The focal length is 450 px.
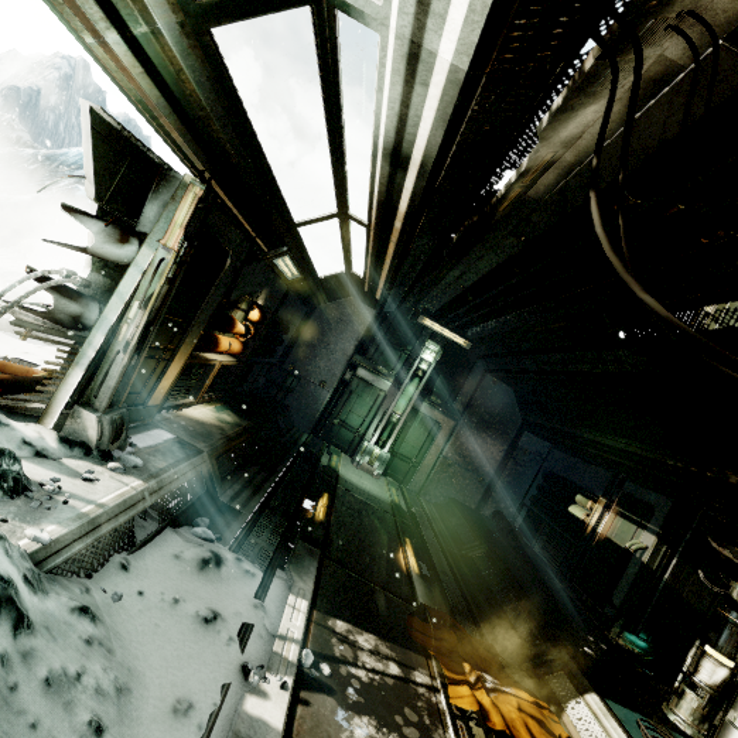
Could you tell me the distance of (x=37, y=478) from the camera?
3.49m

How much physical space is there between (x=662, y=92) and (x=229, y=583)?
520 centimetres

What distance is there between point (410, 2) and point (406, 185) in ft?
6.54

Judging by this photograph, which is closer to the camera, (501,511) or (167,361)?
(167,361)

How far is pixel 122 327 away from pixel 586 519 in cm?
1006

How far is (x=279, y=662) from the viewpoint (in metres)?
3.66

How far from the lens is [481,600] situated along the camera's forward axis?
7653 millimetres

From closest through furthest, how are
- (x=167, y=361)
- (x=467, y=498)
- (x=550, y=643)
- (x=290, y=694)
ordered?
(x=290, y=694) < (x=167, y=361) < (x=550, y=643) < (x=467, y=498)

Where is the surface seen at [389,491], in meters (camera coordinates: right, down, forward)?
(0.54, 3.11, 11.66)

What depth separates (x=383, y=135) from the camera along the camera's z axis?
11.5 feet

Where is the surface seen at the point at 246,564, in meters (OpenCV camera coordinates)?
(-1.23, 1.98, 4.68)

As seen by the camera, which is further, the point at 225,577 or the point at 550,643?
the point at 550,643

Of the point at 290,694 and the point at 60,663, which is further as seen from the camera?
the point at 290,694

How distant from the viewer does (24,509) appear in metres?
3.10

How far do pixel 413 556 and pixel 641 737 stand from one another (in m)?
3.67

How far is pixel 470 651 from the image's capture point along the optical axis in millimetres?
5509

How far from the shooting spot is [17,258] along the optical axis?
13735 mm

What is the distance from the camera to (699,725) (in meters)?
4.51

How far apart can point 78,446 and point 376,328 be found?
962 cm

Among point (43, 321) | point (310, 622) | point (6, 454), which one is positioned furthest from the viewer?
point (310, 622)

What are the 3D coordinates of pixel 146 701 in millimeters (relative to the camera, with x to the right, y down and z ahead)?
(-1289, 1929, 2719)

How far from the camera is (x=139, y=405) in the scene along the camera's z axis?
5436 millimetres

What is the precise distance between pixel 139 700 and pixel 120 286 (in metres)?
3.17
